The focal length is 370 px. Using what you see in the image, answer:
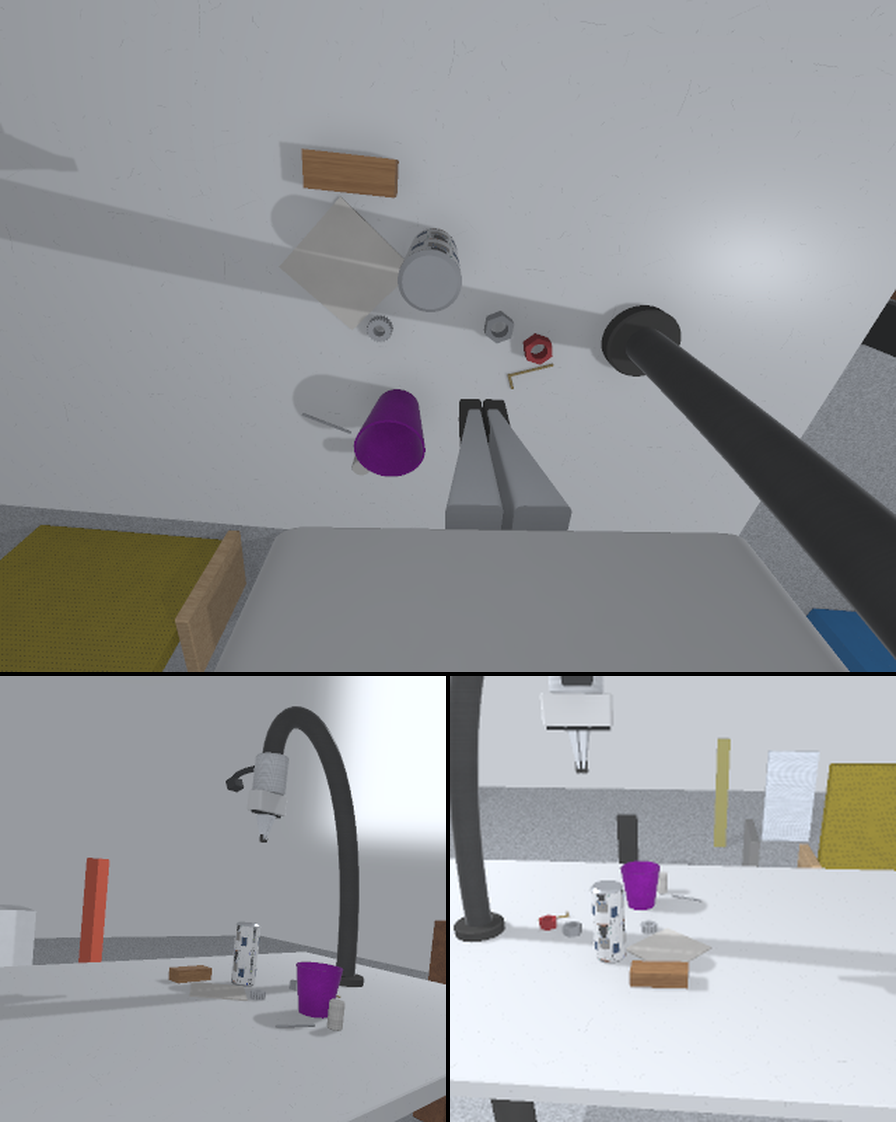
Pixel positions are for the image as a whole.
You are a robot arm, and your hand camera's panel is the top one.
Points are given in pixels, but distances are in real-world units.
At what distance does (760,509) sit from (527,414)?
1.549 m

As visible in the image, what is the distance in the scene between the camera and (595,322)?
46.3 cm

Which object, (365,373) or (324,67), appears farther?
(365,373)

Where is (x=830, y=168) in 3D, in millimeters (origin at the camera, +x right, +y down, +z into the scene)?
(406, -178, 395)

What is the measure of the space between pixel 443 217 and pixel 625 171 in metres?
0.198

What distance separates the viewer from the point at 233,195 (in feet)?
1.311

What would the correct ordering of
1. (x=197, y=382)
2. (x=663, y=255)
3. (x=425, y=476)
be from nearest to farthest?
(x=663, y=255) → (x=197, y=382) → (x=425, y=476)

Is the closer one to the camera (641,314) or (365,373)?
(641,314)

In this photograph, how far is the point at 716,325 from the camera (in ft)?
1.530

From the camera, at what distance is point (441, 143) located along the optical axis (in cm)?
38.2

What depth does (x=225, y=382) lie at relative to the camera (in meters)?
0.492

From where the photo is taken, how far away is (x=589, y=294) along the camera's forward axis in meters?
0.448

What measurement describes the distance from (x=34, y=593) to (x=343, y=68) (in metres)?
1.881

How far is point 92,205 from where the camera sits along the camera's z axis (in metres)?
0.402

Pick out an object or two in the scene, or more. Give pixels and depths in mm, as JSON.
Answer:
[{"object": "hex key", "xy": [525, 373], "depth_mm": 486}, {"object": "cup", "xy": [392, 439], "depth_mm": 492}, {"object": "gear", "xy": [376, 332], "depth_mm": 457}, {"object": "block", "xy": [351, 173], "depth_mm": 368}, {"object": "tile", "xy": [344, 263], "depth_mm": 427}, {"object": "nut", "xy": [501, 333], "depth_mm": 459}]

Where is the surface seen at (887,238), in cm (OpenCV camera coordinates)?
(50.1, -11.1, 42.5)

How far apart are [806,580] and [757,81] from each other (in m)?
2.201

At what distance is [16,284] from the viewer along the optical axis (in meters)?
0.436
